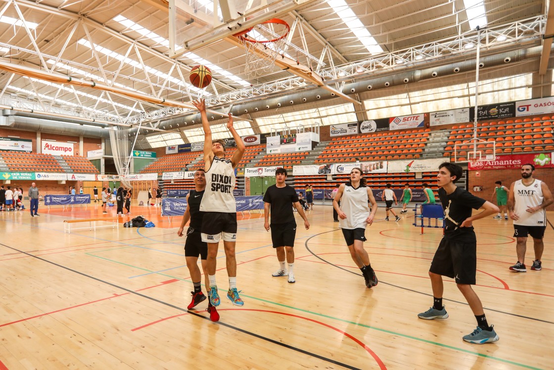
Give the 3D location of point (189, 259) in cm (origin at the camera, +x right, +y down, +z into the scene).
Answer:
(-98, 83, 350)

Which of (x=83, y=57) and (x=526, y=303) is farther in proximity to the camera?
(x=83, y=57)

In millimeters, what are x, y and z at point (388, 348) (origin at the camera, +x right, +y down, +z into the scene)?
(927, 1367, 2594)

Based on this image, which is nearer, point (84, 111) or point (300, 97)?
point (300, 97)

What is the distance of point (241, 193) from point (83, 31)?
15.0m

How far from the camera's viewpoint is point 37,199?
15.0 metres

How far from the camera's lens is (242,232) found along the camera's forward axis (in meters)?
10.1

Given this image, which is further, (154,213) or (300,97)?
(300,97)

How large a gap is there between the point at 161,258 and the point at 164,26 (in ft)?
45.3

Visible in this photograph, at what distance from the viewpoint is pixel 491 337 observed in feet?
8.79

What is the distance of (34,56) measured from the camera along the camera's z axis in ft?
62.6

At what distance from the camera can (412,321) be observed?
3125 mm

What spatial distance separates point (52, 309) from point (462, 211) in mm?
4448

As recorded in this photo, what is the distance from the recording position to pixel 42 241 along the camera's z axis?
8.07m

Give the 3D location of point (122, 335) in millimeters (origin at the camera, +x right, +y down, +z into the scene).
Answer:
(-1424, 1389, 2871)

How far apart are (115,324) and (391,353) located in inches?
103

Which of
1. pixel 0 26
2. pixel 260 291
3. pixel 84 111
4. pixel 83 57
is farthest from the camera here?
pixel 84 111

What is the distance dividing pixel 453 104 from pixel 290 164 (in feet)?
39.9

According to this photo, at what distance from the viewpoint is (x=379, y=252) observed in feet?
21.5

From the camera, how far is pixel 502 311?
3.38 metres

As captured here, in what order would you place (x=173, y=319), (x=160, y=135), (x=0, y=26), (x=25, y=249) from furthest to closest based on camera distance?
(x=160, y=135), (x=0, y=26), (x=25, y=249), (x=173, y=319)

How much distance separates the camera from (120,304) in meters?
3.67

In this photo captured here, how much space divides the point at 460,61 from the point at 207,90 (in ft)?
58.0
